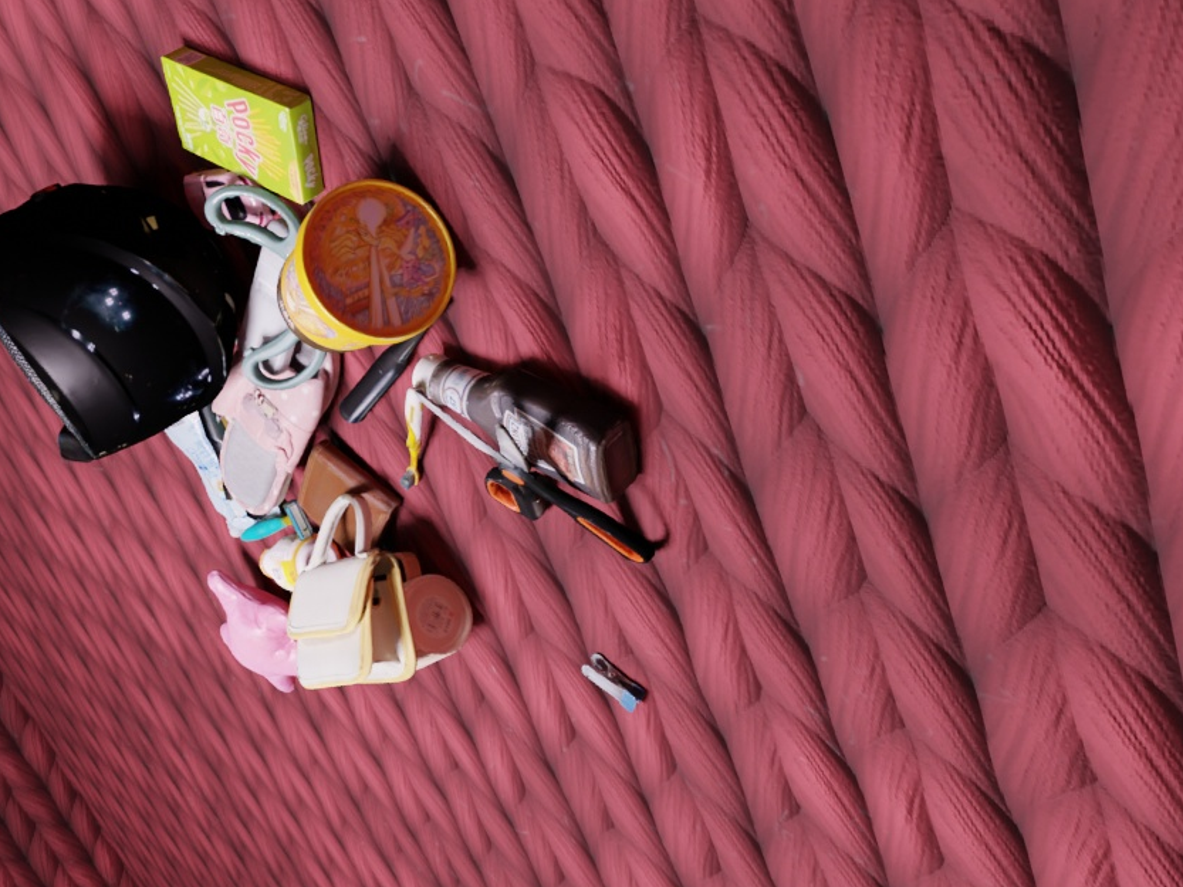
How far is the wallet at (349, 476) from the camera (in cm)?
127.3
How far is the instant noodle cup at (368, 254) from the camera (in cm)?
97.3
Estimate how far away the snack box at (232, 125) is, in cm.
104.5
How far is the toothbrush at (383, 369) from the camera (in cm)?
107.8
